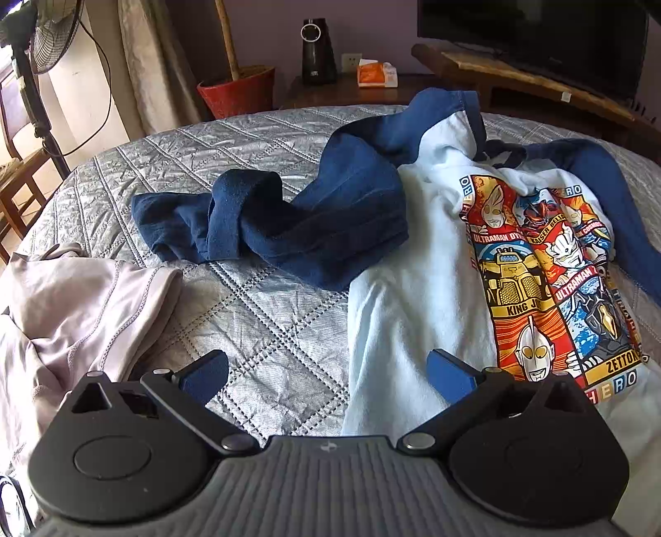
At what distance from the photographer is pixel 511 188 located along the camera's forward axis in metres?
0.215

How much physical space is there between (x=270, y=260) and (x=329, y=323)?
49 mm

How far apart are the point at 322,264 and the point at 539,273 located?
147 millimetres

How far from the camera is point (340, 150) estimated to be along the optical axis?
0.251 m

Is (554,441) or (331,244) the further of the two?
(331,244)

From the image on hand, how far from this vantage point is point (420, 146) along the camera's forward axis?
245 mm

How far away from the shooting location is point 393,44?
83.7 cm

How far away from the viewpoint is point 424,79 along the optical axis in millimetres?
825

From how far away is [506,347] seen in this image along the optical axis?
150 mm

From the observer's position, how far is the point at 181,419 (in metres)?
0.067

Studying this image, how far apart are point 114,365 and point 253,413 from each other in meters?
0.087

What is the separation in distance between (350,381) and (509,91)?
0.962m

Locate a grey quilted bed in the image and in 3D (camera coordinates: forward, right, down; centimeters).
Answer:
(256, 148), at (30.9, -7.8, -14.5)

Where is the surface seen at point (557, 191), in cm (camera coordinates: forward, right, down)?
(21.8, 21.3, -8.3)

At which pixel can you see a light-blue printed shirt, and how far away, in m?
(413,298), 0.170 m

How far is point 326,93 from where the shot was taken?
0.763m

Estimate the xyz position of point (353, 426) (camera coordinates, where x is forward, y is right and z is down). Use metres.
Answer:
(0.133, 0.012, 0.068)

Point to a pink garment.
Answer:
[83,298]

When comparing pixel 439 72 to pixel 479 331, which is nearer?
pixel 479 331

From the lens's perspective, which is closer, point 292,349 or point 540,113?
point 292,349
